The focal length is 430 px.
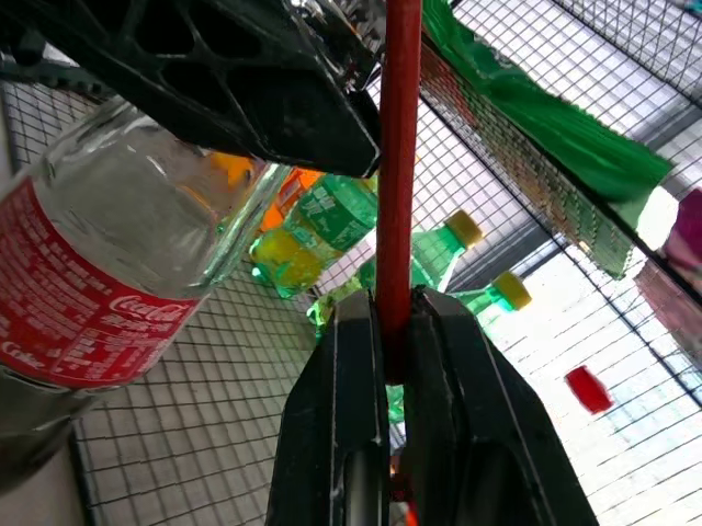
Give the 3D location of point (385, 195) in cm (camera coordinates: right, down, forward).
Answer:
(0.8, -1.3, 8.3)

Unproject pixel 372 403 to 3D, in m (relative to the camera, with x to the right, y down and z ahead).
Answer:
(0.004, 0.020, 0.062)

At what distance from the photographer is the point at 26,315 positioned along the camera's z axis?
3.94 inches

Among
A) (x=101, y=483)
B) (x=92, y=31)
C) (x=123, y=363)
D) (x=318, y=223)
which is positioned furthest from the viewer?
(x=318, y=223)

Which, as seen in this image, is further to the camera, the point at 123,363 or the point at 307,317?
the point at 307,317

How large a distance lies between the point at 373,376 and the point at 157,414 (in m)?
0.173

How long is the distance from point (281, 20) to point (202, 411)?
0.677 feet

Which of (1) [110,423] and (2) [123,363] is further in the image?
(1) [110,423]

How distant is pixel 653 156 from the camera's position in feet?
0.481

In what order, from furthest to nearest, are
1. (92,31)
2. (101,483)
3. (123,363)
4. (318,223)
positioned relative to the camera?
(318,223) > (101,483) > (123,363) > (92,31)

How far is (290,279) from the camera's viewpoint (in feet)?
1.181

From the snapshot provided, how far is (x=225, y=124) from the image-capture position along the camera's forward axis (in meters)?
0.070

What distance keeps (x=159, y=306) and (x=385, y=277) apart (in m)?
0.059

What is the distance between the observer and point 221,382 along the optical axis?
24.9 cm

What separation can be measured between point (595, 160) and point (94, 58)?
162 millimetres

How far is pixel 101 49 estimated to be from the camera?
0.212 ft

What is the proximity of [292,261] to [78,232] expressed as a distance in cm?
25.7

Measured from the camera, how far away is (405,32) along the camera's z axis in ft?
0.260

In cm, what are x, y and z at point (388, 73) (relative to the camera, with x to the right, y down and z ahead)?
(0.8, -3.5, 8.1)

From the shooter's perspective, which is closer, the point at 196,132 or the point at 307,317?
the point at 196,132

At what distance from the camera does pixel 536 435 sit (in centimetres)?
6.1

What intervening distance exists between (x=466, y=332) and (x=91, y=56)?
0.245ft

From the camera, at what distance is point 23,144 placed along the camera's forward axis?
246 millimetres
